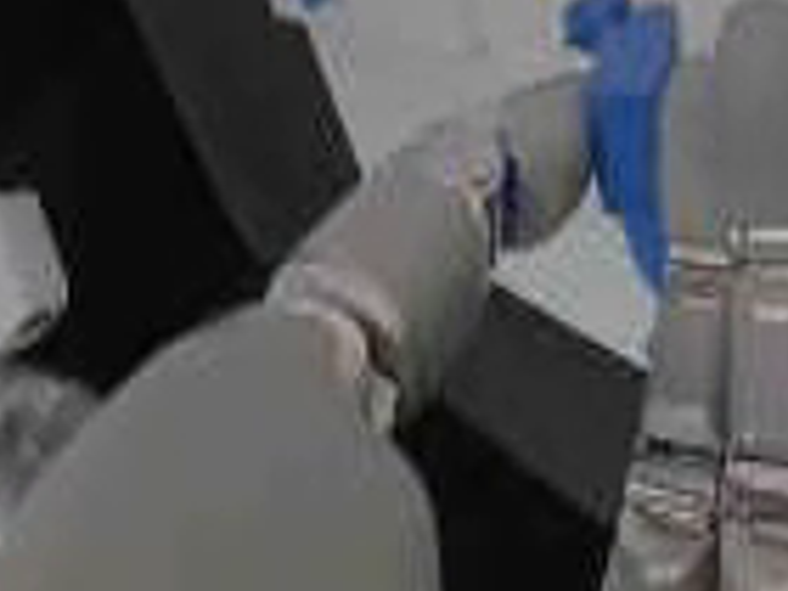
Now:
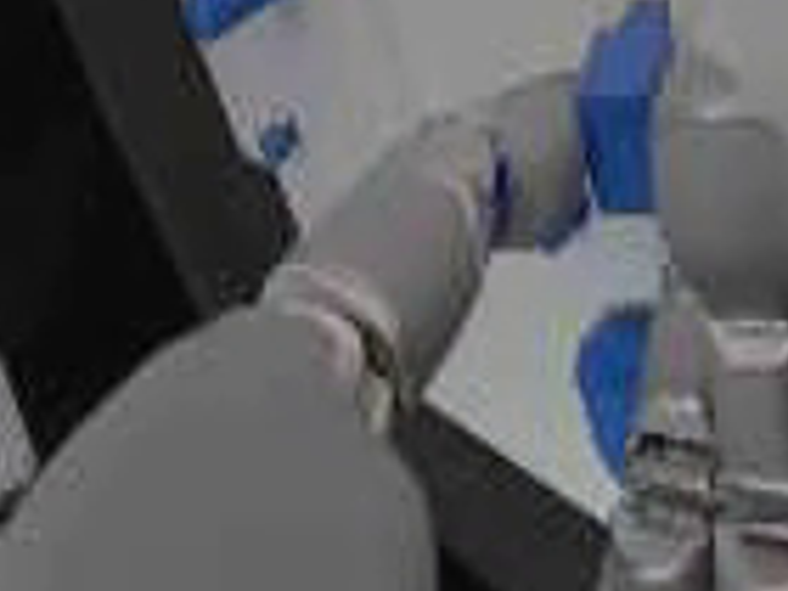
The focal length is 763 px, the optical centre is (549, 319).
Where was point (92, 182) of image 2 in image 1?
[122, 79]
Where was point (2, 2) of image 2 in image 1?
out of view
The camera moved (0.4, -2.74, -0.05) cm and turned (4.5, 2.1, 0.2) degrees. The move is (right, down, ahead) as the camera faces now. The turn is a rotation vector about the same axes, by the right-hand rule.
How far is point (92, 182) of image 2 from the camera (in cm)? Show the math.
Same point in image 1: (122, 79)
Lens distortion: too large to triangulate
Depth ≈ 65.7 cm
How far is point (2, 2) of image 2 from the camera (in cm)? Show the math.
Same point in image 1: out of view, so can't triangulate
Depth ≈ 53.4 cm
